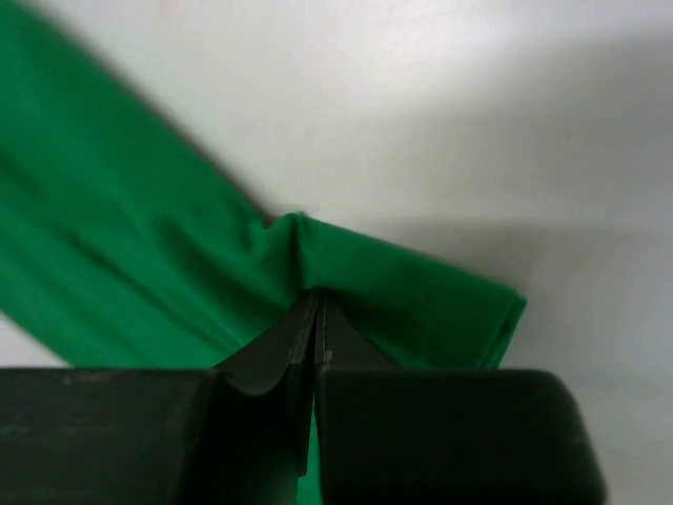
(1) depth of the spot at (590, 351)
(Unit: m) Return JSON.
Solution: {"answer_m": 0.119}
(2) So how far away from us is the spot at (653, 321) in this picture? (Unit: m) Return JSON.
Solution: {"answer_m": 0.107}
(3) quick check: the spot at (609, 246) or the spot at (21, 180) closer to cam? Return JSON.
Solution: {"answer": "spot at (609, 246)"}
